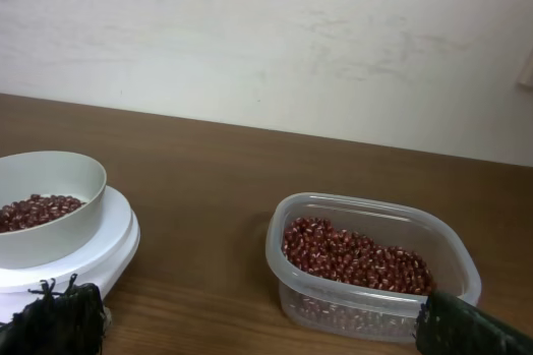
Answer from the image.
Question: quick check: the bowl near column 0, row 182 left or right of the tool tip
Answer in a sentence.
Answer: Compared with the jaws, the bowl near column 0, row 182 is off to the left.

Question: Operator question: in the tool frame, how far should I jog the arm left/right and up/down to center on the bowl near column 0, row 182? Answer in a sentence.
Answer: To center the bowl near column 0, row 182 on the tool axis, the gripper moves 24.2 cm left and 5.2 cm down.

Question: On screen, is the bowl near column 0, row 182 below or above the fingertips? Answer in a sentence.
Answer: In the picture, the bowl near column 0, row 182 is above the fingertips.

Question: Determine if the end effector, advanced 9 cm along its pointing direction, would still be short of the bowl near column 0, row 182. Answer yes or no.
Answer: Yes.

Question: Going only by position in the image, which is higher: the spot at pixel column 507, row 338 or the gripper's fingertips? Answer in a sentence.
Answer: In the image, the gripper's fingertips appear higher than the spot at pixel column 507, row 338.

